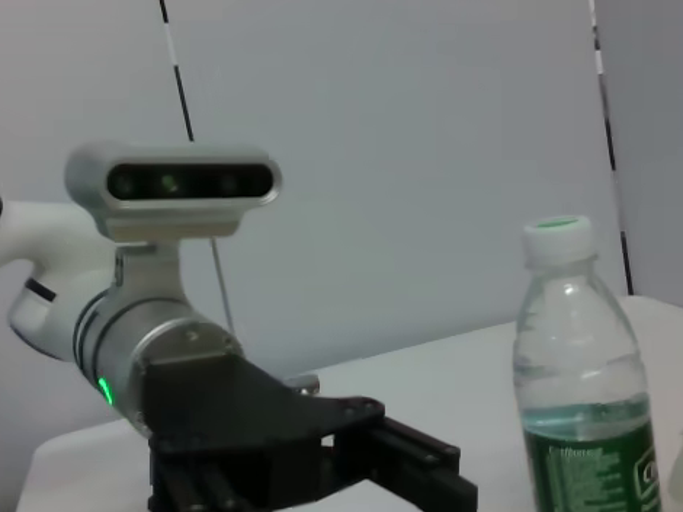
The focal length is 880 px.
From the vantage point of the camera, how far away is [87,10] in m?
0.751

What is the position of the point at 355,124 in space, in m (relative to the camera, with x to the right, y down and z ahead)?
(0.013, -0.123, 0.815)

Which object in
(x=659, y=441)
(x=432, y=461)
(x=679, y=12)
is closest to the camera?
(x=432, y=461)

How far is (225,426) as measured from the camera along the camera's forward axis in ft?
1.019

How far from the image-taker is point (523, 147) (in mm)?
852

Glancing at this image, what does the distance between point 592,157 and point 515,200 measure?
87 millimetres

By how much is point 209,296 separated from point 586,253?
1.565 feet

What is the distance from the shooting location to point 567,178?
0.866 m

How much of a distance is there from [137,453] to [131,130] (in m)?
0.278

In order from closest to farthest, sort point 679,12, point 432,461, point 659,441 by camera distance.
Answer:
point 432,461, point 659,441, point 679,12

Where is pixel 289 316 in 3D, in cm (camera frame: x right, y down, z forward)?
(-4.9, 5.7, 83.6)

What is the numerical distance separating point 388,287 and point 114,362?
0.485 metres

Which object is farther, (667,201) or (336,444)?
(667,201)

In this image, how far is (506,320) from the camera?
883 mm

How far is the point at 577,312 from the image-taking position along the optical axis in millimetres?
402

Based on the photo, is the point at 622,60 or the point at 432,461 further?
the point at 622,60

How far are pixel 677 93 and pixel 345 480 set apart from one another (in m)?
0.556

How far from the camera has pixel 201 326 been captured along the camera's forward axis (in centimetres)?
39.1

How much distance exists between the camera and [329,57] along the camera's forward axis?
798 mm

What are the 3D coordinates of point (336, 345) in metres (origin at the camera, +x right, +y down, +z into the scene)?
(-0.005, 0.086, 0.851)

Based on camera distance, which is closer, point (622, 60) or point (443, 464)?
point (443, 464)

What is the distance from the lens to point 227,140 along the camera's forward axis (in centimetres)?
79.5

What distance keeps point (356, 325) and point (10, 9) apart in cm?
41.8
